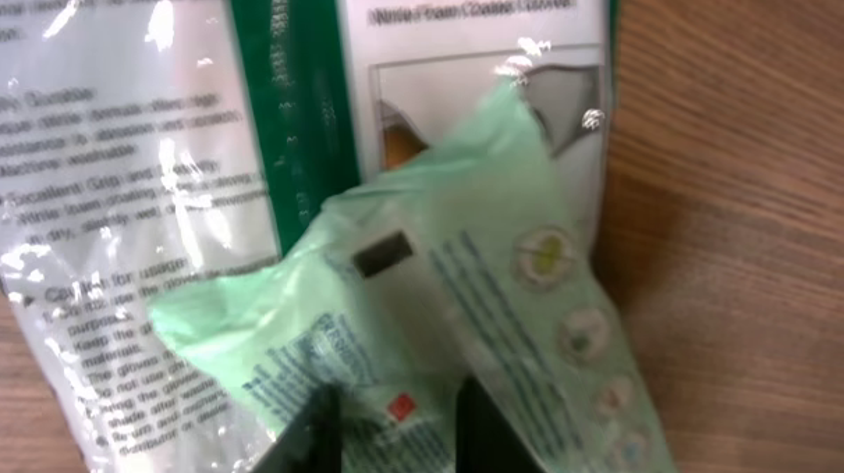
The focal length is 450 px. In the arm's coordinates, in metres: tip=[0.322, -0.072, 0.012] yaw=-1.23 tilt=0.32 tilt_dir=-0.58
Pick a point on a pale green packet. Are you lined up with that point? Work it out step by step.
Pale green packet: at (433, 287)
Going straight down, the gripper lands at: (393, 403)
Gap right in the picture ≈ 0.009 m
Gap up in the picture ≈ 0.025 m
Picture right, in the arm's axes = (cos(yaw), sin(yaw)) = (cos(-1.23), sin(-1.23)) = (0.334, -0.942)
Picture up, in the arm's axes = (-sin(yaw), cos(yaw)) = (0.942, 0.334)
Move = gap right × picture right + gap up × picture up = 0.009 × (0.334, -0.942) + 0.025 × (0.942, 0.334) = (0.027, 0.000) m
Goal = tip + move = (0.322, -0.072) + (0.027, 0.000) = (0.349, -0.072) m
Length of the move = √(0.027² + 0.000²) = 0.027 m
Lined up (within 0.02 m)? 0.027 ≥ 0.02, so no
